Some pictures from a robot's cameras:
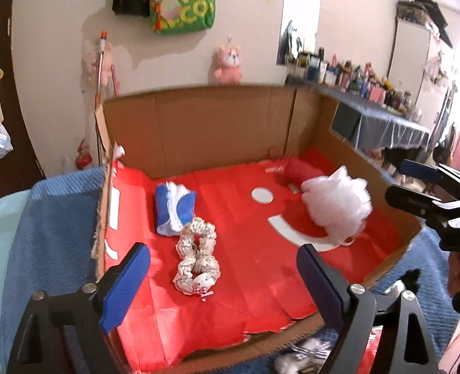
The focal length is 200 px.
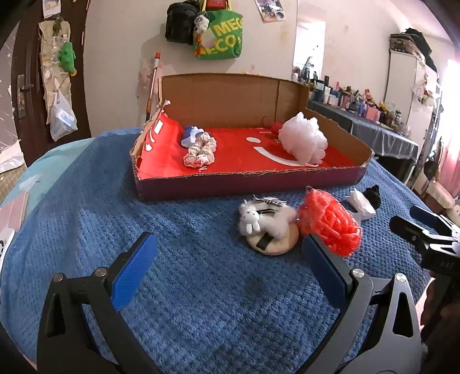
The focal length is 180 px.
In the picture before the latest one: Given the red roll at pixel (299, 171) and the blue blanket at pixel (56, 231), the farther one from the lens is the red roll.
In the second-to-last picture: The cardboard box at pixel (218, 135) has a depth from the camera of 11.6 inches.
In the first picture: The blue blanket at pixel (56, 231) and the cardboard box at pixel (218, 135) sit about 11.0 inches from each other.
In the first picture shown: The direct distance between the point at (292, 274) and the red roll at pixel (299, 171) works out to 6.4 inches.
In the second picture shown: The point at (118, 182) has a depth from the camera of 8.9 inches.
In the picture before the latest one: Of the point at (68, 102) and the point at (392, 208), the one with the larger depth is the point at (68, 102).
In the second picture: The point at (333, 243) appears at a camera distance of 5.1 inches.
